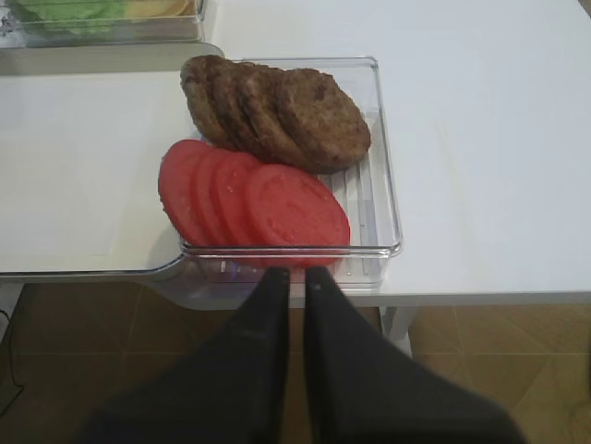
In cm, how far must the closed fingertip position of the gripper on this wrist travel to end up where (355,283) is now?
18.3

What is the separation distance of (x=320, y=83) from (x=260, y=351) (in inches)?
11.46

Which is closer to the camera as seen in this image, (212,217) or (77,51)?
(212,217)

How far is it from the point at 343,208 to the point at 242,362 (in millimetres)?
265

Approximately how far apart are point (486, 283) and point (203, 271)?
0.18 meters

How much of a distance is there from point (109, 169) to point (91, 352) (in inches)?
34.10

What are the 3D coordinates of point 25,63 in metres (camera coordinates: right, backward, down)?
(-0.264, -0.439, -0.140)

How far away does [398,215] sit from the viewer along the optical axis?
1.078 ft

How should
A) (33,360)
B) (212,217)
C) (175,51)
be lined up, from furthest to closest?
1. (33,360)
2. (175,51)
3. (212,217)

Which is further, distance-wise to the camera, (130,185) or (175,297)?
(130,185)

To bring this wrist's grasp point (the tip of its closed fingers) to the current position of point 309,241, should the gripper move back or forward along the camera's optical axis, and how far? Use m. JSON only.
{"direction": "forward", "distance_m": 0.165}

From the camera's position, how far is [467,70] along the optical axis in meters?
0.43

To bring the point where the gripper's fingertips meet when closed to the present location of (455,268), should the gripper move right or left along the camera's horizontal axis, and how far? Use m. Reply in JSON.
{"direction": "right", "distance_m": 0.106}

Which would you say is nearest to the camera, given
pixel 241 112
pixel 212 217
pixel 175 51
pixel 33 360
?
pixel 212 217

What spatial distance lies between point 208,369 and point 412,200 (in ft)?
0.96

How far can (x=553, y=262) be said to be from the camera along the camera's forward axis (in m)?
0.30

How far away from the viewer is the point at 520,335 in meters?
1.05

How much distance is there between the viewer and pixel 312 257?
266mm

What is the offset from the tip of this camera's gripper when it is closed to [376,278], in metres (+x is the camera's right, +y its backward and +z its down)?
(0.052, -0.178, 0.014)

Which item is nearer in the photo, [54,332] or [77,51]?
[77,51]

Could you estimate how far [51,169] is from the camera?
37.2 cm

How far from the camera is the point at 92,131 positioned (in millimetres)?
396

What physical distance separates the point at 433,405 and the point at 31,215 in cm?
36.1

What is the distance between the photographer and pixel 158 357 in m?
1.06

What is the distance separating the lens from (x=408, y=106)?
1.321ft

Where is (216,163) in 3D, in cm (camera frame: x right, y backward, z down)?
(-5.5, -30.3, -3.0)

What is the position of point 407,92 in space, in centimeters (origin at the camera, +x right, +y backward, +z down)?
(10.0, -41.5, -10.6)
